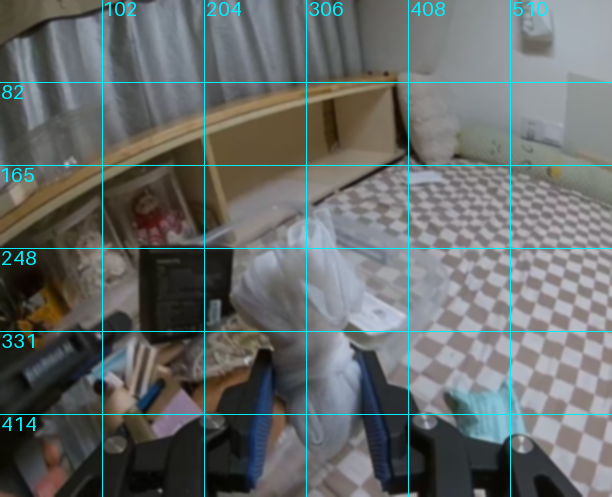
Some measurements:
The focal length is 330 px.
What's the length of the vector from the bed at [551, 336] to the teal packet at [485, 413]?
I'd say 9.2 inches.

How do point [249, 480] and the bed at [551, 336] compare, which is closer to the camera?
The nearer one is point [249, 480].

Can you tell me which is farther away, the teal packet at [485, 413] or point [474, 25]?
Point [474, 25] lies farther out.

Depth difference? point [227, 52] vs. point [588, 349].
19.4 inches.

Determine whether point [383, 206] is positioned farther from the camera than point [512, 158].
nope

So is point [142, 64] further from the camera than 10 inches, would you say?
yep

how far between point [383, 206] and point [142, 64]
Roughly 29.5 inches.

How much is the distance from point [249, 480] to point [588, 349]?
I'd say 23.2 inches.

